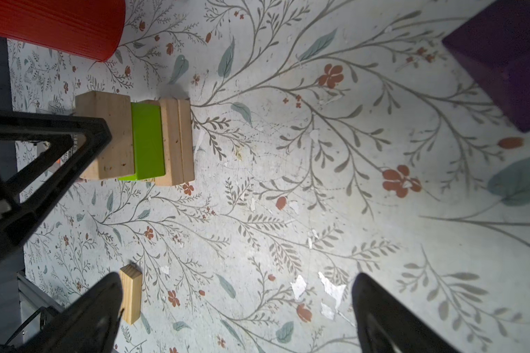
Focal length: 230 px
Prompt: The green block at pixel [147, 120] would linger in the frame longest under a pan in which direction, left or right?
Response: left

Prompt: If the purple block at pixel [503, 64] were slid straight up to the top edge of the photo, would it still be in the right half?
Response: yes

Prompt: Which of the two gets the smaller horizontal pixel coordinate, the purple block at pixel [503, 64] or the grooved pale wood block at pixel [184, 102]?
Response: the grooved pale wood block

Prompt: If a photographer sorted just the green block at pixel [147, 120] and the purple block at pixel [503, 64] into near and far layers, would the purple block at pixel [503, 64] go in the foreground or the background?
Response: the foreground

